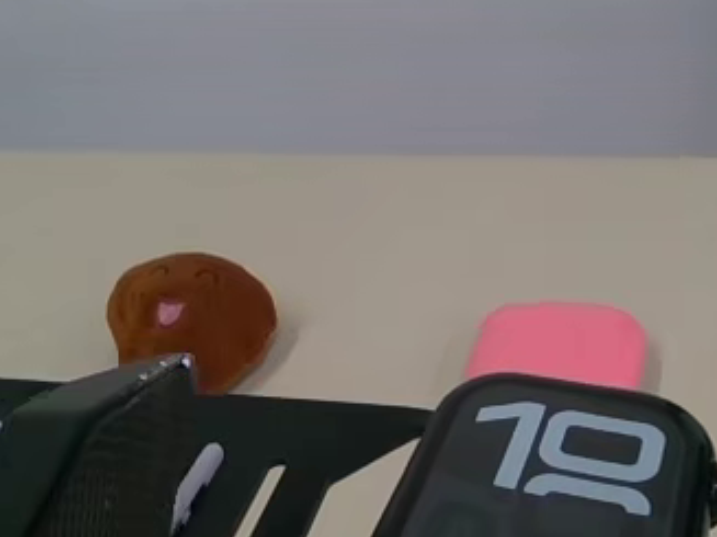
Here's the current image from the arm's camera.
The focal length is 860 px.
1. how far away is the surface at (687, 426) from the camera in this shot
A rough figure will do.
11 centimeters
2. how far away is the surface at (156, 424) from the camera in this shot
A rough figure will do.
9 centimeters
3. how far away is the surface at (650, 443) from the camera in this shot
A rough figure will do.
11 centimeters
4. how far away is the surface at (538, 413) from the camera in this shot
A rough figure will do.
12 centimeters
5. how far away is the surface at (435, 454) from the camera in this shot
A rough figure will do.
11 centimeters
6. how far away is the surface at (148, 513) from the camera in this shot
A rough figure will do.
9 centimeters
